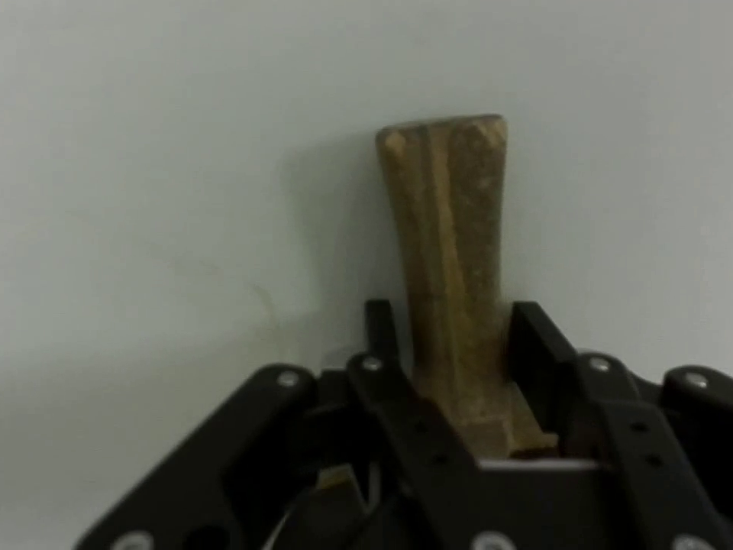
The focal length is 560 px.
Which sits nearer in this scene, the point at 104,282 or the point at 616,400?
the point at 616,400

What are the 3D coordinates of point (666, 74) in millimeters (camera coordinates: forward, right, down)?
(157, 82, -55)

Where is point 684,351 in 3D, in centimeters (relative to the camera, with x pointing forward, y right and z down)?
(18.5, 10.3, 2.5)

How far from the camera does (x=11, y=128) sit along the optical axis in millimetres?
148

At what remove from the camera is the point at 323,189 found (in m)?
0.160

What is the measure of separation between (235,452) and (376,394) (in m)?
0.031

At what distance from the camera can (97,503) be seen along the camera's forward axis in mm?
186

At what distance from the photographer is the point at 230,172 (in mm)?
156

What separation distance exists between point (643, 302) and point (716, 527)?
0.377ft

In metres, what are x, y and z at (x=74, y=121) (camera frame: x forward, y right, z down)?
(0.149, -0.079, -0.041)

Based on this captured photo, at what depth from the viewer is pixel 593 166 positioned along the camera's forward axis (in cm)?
16.3

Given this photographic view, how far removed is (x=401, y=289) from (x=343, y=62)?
6.7cm

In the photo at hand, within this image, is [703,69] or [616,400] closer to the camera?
[616,400]

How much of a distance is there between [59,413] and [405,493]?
138 mm

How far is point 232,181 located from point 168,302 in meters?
0.042

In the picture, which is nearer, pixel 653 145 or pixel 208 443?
pixel 208 443

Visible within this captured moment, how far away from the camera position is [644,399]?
0.122 m

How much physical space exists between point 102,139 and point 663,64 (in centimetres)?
15.4

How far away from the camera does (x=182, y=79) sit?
0.148m

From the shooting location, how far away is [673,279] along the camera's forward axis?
0.177 m

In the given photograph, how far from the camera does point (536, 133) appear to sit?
0.523 ft
